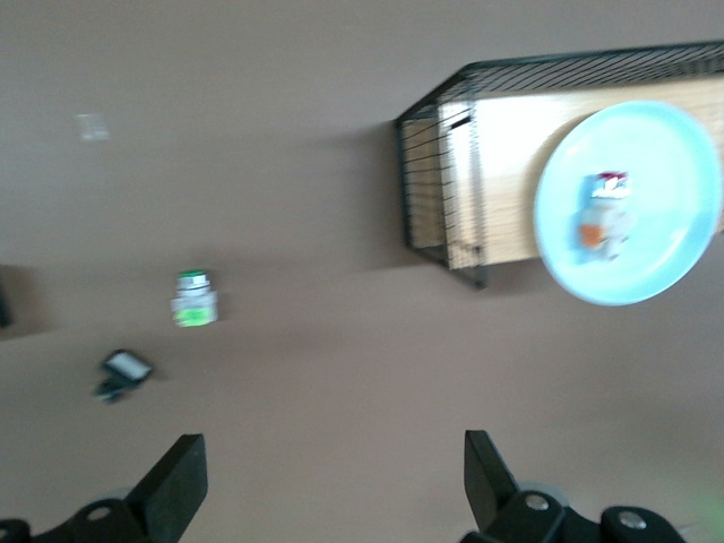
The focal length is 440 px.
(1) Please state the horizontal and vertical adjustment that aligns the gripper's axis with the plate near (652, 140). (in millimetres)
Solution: Right: 278 millimetres, up: 167 millimetres.
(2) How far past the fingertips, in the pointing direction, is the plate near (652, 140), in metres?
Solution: 0.258 metres.
